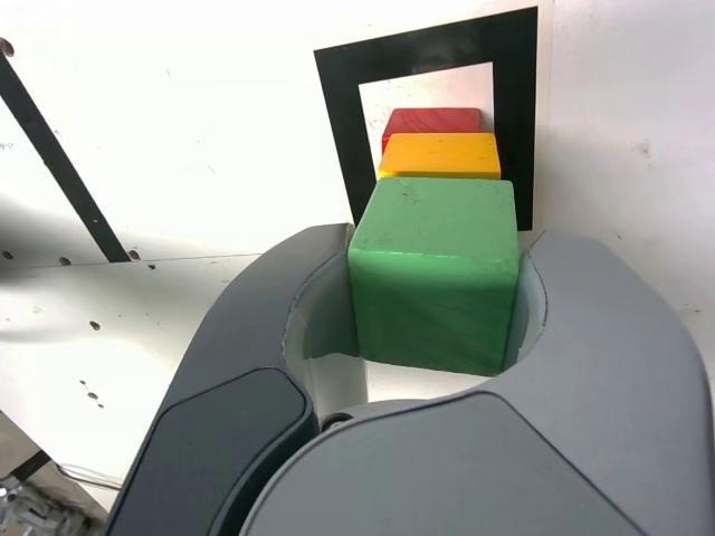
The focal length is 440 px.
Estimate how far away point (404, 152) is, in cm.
14.9
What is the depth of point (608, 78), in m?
0.186
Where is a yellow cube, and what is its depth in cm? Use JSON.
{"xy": [438, 155], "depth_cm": 14.4}
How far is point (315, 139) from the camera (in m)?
0.228
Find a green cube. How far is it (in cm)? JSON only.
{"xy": [432, 256], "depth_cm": 9.7}
